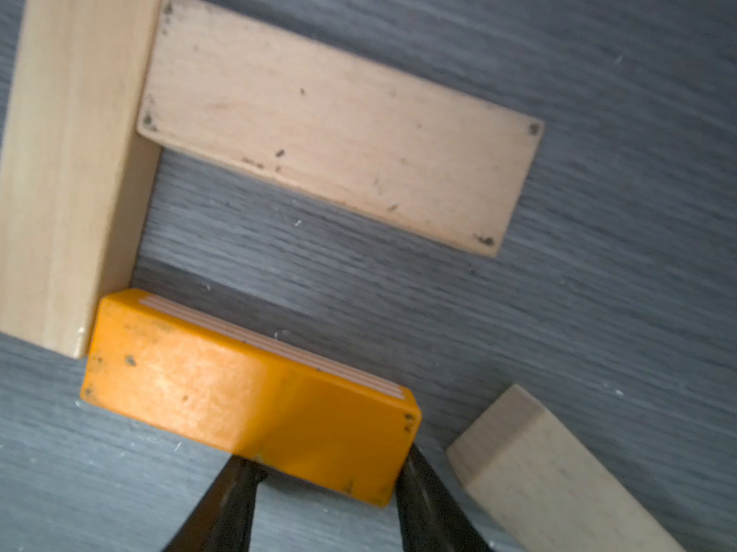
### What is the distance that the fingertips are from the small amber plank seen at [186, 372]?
Approximately 5.0 cm.

